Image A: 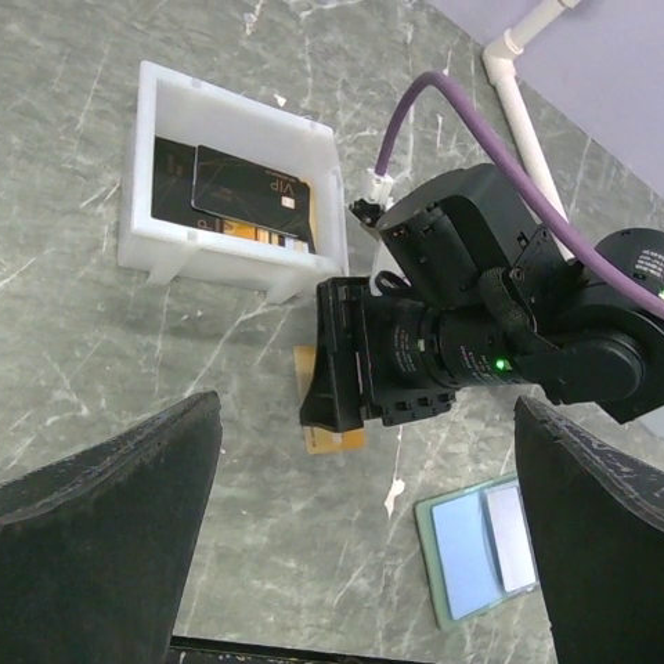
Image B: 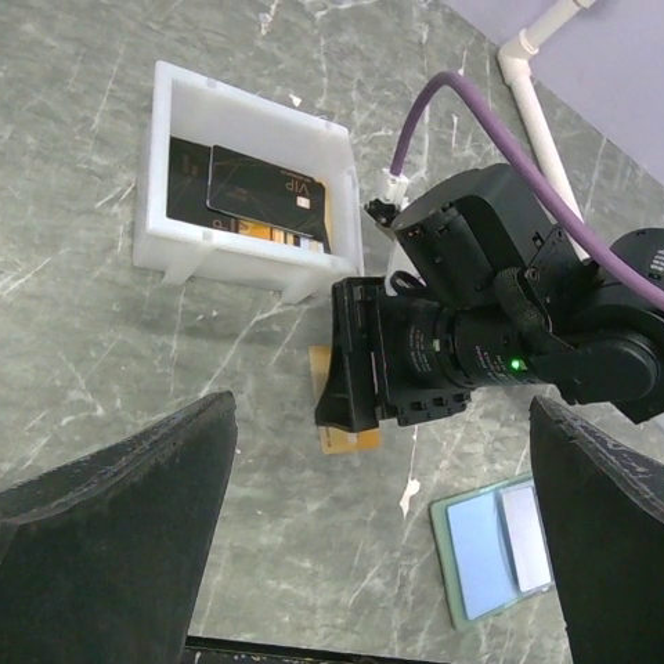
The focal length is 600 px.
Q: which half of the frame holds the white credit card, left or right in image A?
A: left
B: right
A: B
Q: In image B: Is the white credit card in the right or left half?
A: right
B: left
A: A
